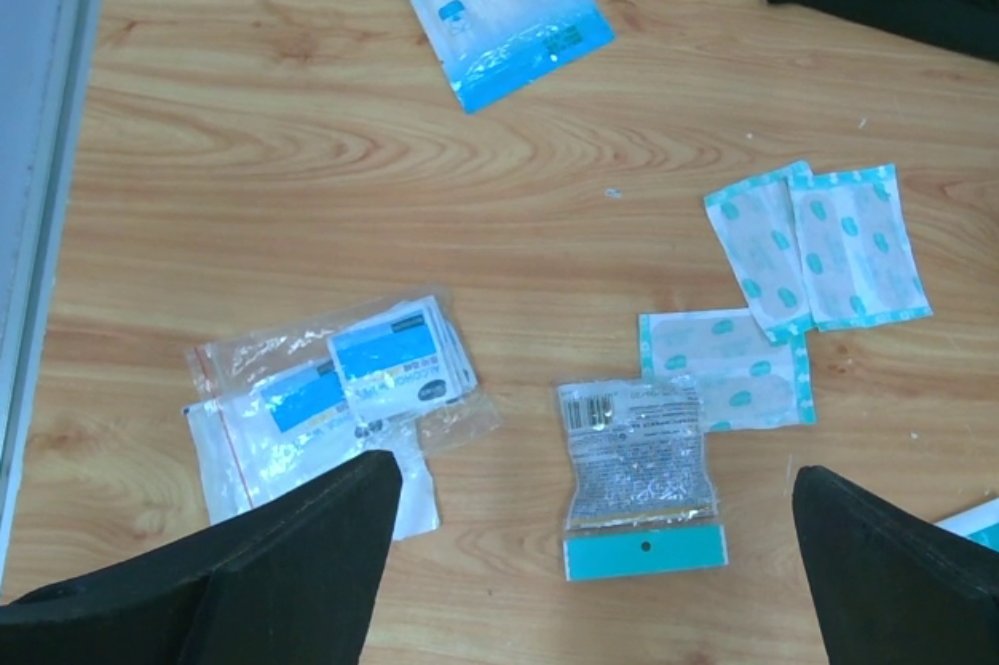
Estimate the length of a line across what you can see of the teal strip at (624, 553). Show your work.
Physical size ≈ 7.8 cm
Edge pixels: (565, 559), (724, 545)
Apparent size = √((724 − 565)² + (559 − 545)²) = 160 px
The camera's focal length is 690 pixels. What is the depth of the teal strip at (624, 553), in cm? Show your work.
Distance from the camera = focal length × physical size ÷ apparent size = 690 × 7.8 ÷ 160 = 33.6 cm
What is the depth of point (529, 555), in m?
0.344
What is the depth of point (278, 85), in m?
0.370
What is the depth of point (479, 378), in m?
0.354
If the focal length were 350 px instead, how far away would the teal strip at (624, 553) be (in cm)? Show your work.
Distance from the camera = focal length × physical size ÷ apparent size = 350 × 7.8 ÷ 160 = 17.1 cm
